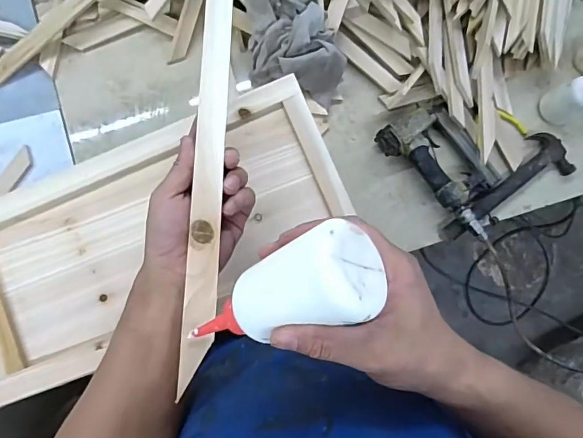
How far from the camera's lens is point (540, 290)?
1411 millimetres

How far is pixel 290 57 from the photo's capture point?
2.219ft

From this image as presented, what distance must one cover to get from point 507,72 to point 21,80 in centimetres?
85.2

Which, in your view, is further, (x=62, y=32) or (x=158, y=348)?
(x=62, y=32)

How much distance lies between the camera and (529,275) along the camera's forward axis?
142.5 centimetres

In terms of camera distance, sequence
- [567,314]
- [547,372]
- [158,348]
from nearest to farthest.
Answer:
1. [158,348]
2. [547,372]
3. [567,314]

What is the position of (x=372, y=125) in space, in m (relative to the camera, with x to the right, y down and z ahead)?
(0.145, -0.167, 0.766)

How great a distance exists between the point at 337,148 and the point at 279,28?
8.52 inches

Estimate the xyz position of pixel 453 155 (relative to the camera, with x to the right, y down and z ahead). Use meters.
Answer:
(0.286, -0.112, 0.757)

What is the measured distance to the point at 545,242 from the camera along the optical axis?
1.437 metres

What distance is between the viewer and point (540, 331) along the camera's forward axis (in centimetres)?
134.2

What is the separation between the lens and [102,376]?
0.368m

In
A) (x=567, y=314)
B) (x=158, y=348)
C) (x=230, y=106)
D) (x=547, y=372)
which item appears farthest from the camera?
(x=567, y=314)

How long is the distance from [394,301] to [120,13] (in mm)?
709

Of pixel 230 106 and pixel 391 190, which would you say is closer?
pixel 230 106

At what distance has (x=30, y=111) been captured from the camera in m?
0.726

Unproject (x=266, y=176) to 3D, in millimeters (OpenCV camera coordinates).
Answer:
(-30, -52, 522)

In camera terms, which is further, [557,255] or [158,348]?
[557,255]

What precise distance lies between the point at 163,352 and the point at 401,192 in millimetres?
513

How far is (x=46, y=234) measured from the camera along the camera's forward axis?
503mm

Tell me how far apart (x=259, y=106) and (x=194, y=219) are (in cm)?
20.4

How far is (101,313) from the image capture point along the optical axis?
505 mm

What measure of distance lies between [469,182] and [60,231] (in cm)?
61.1
